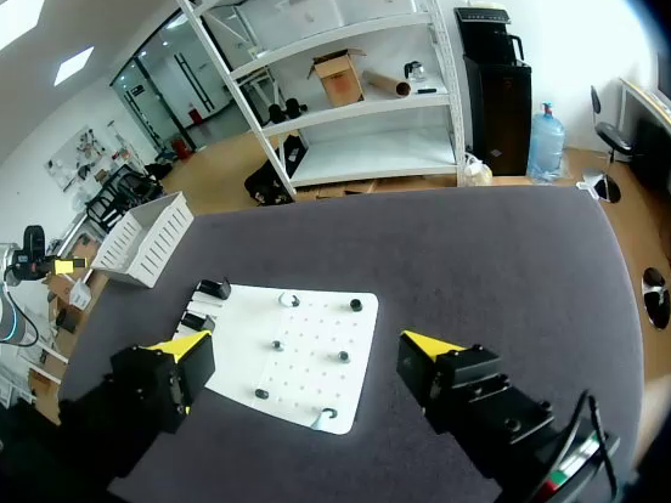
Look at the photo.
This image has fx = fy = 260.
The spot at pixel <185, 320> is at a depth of 0.32 m.
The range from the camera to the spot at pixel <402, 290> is 0.29 m.
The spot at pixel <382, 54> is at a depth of 1.24 m.
